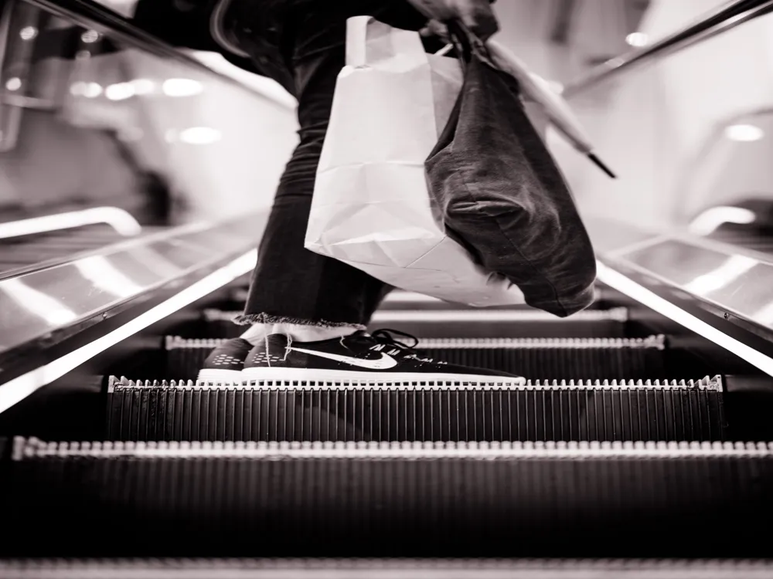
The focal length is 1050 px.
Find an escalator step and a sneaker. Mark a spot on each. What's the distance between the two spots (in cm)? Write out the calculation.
Escalator step: at (417, 409), depth ≈ 100.7 cm
Sneaker: at (358, 362), depth ≈ 104.2 cm
Gap across the image ≈ 7.2 cm
Depth gap = 104.2 - 100.7 = 3.5 cm
Total distance = √(gap across the image² + depth gap²) = √(7.2² + 3.5²) = 8.0 cm
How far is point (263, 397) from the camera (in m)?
0.999
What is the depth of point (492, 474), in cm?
85.1
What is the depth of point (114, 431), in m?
1.021
